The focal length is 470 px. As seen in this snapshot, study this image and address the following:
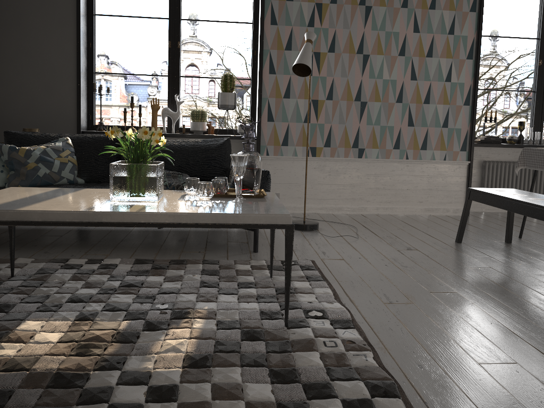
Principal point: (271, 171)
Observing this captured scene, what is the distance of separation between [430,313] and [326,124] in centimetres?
291

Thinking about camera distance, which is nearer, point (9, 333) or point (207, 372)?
point (207, 372)

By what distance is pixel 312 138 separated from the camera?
493 centimetres

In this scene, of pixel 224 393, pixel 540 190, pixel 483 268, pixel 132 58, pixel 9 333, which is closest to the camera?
pixel 224 393

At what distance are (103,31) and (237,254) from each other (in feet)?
114

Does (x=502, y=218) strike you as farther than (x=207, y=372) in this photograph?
Yes

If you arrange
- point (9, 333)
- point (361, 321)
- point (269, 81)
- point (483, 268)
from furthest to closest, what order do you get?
point (269, 81), point (483, 268), point (361, 321), point (9, 333)

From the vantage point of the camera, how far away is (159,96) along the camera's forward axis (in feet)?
114

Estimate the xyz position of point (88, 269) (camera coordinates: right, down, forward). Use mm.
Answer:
(-1060, 566, 2723)

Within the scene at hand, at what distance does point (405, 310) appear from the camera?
230 centimetres

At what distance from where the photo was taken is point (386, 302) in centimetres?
241

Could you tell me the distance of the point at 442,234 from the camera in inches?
162

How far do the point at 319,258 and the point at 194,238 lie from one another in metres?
1.03

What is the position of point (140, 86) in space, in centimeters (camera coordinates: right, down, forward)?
(-969, -626, 3463)

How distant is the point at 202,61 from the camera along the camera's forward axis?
34.9 meters

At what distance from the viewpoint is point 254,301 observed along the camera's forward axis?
2308mm

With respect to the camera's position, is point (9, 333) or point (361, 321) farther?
point (361, 321)

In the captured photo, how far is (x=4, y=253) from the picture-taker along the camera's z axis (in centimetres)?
308

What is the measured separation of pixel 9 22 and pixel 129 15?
32138mm

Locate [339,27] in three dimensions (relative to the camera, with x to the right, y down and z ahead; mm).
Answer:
(694, -1492, 4854)

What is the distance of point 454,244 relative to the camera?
3734mm

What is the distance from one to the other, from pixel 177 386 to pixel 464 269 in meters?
2.19

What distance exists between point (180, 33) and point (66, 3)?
1.11 m
